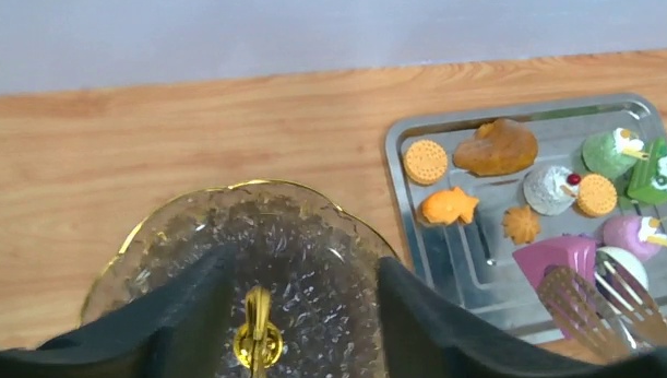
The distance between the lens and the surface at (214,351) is 4.6 inches.
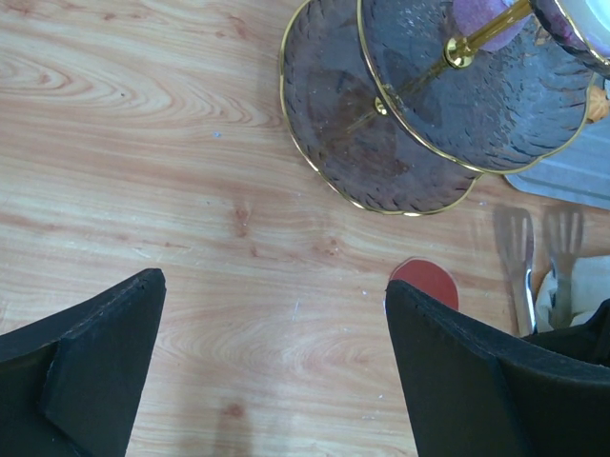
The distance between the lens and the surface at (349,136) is 15.9 inches.
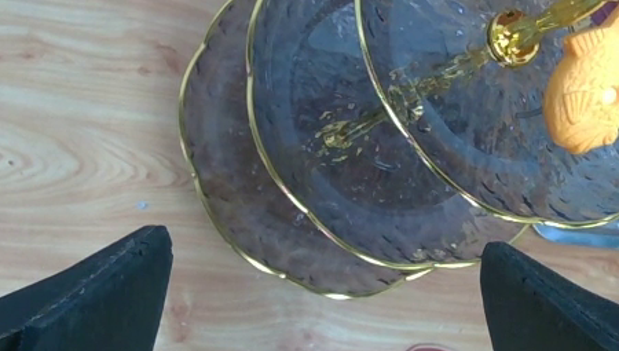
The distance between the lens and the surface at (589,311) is 3.7 inches.
